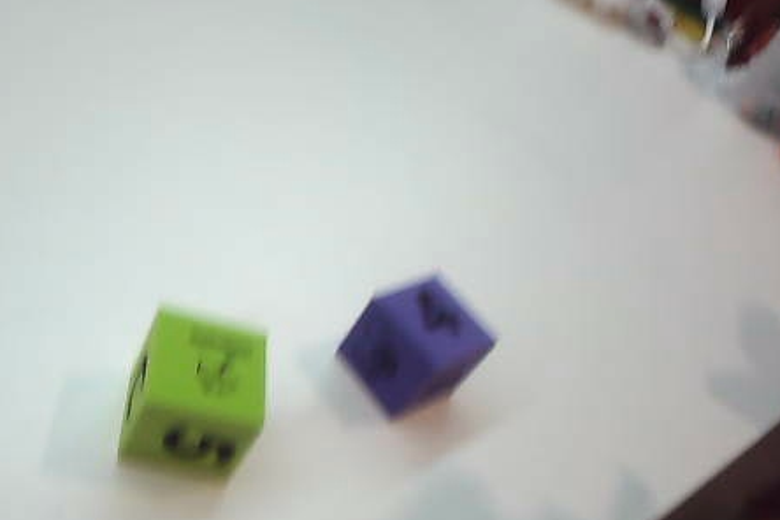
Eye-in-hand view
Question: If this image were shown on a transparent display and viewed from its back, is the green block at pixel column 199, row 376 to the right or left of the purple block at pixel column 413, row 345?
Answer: right

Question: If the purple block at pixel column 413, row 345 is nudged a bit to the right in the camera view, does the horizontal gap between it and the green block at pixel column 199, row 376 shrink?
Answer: no

